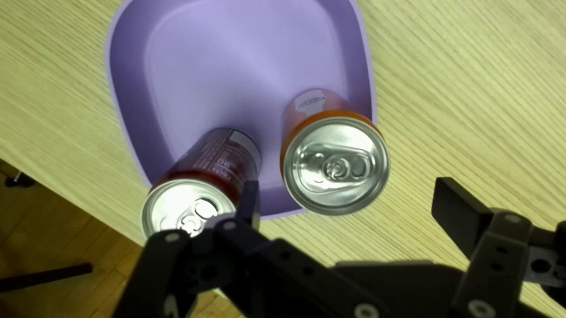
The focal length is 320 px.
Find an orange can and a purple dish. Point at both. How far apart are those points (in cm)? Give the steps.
Orange can: pixel (334, 155), depth ≈ 15.8 cm
Purple dish: pixel (215, 60), depth ≈ 24.8 cm
Difference in the image plane ≈ 10.7 cm
Depth difference = 24.8 − 15.8 = 9.0 cm
Straight-line distance = √(difference in the image plane² + depth difference²) = √(10.7² + 9.0²) = 14.0 cm
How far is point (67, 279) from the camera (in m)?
1.213
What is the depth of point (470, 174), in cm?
27.5
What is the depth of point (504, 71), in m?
0.248
